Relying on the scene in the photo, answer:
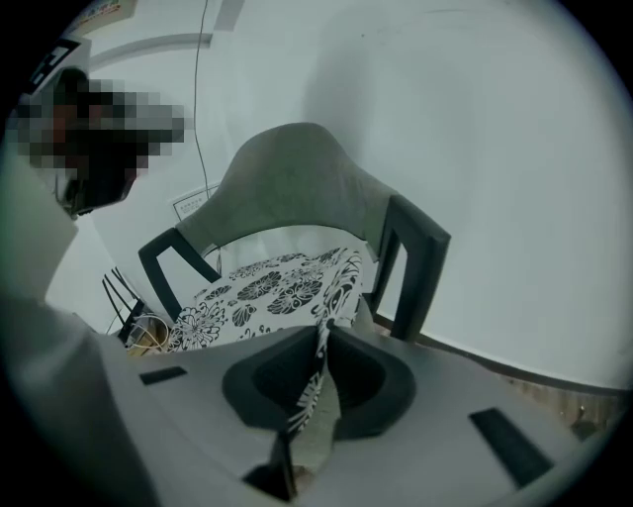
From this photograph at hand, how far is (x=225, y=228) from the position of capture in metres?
0.367

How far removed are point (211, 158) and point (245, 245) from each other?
0.453 metres

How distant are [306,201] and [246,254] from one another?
1.835ft

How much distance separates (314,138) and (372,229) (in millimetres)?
245

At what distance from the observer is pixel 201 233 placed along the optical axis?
324 mm

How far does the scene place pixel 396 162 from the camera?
0.263 m

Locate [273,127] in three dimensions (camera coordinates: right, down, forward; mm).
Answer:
(-157, -435, 419)

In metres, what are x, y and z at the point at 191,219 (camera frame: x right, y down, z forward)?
(-0.318, -0.083, 0.303)

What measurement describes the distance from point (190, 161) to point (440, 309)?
1041mm

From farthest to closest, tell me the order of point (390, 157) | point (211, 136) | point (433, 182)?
point (211, 136) → point (390, 157) → point (433, 182)

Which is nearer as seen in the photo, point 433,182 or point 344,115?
point 433,182

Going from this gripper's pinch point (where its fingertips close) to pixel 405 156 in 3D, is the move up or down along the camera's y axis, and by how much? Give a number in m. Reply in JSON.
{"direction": "up", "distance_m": 0.245}

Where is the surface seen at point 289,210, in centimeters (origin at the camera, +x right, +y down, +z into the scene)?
(-7.8, -11.1, 38.2)

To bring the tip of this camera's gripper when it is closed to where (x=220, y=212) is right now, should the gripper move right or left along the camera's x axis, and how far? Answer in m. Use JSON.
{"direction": "left", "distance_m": 0.253}

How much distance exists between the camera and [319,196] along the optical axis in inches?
12.95

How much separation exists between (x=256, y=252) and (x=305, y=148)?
2.099ft

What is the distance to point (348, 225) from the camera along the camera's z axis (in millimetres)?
312

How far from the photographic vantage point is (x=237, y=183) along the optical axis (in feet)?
1.137

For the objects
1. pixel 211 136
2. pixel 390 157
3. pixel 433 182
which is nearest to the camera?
pixel 433 182

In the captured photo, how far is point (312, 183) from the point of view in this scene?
1.063 ft

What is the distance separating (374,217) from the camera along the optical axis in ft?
0.693

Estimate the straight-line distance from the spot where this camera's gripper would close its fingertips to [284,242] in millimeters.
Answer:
644

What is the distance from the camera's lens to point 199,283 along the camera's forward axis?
0.591 metres

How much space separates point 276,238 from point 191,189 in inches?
17.85

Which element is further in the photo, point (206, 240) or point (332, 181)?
point (206, 240)

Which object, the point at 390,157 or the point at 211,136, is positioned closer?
the point at 390,157

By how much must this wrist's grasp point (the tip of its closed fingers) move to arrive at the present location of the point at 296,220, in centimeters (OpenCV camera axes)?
(-5.4, -14.0, 28.8)
